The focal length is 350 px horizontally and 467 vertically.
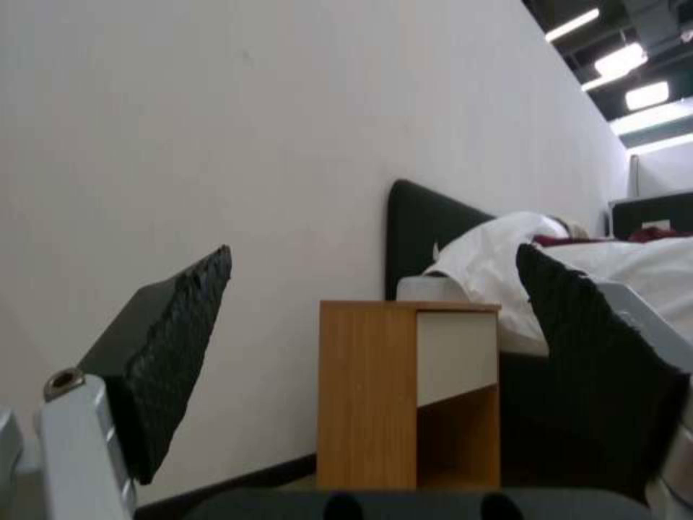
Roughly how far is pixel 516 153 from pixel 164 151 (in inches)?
76.63

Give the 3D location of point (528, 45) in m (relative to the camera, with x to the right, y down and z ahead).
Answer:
(1.199, -1.059, 2.299)

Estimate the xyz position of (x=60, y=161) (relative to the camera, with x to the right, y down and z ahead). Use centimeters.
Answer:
(-60.4, -15.4, 73.4)

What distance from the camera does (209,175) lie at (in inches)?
37.18

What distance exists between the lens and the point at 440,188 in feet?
5.293

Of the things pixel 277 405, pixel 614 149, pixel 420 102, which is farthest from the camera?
pixel 614 149

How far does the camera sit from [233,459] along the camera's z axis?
3.154 feet

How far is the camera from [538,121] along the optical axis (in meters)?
2.335

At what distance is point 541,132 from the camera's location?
7.725ft

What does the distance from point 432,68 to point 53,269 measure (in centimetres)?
149.7

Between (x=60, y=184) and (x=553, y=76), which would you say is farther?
(x=553, y=76)

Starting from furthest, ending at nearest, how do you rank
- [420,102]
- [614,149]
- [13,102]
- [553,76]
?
[614,149] → [553,76] → [420,102] → [13,102]

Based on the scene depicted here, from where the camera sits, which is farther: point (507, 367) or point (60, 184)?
point (507, 367)

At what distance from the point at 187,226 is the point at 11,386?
1.347 feet

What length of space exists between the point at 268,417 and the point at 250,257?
14.11 inches

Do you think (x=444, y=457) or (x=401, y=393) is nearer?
(x=401, y=393)

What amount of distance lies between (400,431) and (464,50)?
1.584m

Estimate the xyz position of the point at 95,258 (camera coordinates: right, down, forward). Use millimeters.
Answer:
(-554, -1, 769)

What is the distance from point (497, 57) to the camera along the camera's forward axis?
6.573ft

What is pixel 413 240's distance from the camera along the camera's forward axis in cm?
142.2

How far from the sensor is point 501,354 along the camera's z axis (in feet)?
3.311

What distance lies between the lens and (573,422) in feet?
2.896

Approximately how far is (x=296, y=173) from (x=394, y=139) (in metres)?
0.493
